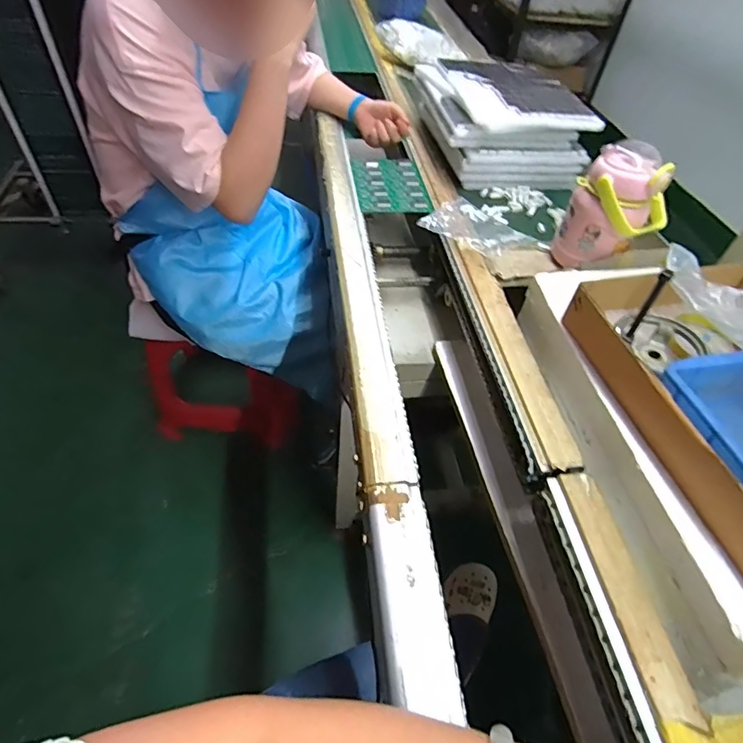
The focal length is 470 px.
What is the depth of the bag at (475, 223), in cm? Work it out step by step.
Endpoints: (440, 206), (544, 251)
Actual span ~ 17.8 cm
Apparent span = sqrt((544 - 440)**2 + (251 - 206)**2) = 113 px
Depth = focal length * actual span / apparent span = 470 * 17.8 / 113 = 74.0 cm
